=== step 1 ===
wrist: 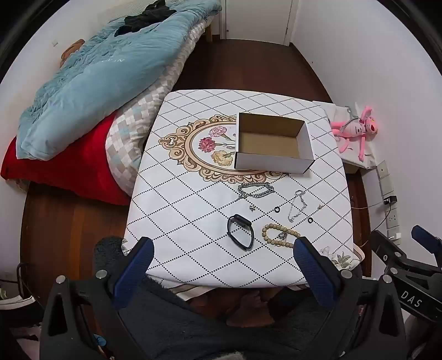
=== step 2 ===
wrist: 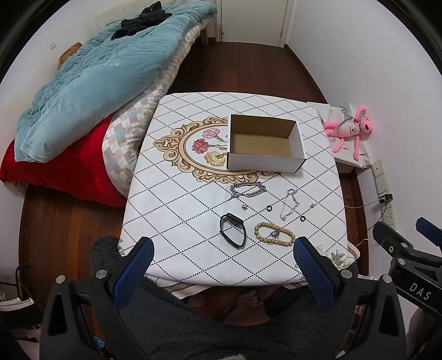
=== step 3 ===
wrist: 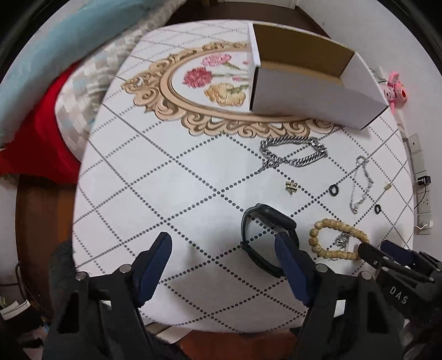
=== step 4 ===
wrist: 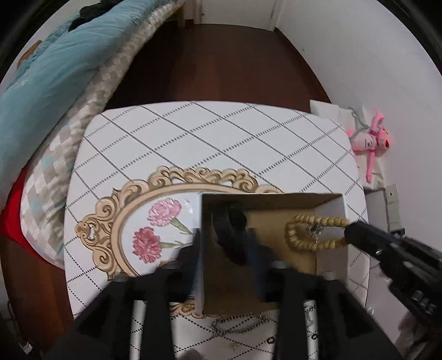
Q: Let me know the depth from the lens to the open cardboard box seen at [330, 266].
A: 18 cm.
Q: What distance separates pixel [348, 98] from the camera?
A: 67 cm.
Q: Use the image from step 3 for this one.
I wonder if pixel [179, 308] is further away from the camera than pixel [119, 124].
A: No.
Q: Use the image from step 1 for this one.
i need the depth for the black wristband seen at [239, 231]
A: 35 cm.
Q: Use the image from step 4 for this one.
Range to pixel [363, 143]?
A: 53 cm.
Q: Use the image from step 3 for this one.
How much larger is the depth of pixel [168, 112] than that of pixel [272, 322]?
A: 5 cm.
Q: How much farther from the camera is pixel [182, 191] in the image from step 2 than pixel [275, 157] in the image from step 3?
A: 21 cm.
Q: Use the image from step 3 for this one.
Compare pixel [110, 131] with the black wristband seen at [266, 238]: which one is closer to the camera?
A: The black wristband seen at [266, 238].
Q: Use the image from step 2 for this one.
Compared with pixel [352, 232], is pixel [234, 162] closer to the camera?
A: Yes.
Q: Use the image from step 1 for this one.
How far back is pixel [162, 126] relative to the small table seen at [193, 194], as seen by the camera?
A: 7 cm.
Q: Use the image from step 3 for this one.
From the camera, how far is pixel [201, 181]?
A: 17 cm.
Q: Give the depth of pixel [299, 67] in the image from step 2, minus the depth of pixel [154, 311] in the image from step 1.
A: 114 cm.
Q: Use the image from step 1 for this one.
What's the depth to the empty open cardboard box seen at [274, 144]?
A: 42 cm.
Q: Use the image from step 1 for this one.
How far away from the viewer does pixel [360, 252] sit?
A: 37 cm.
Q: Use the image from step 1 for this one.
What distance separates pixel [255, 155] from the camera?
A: 34 cm.
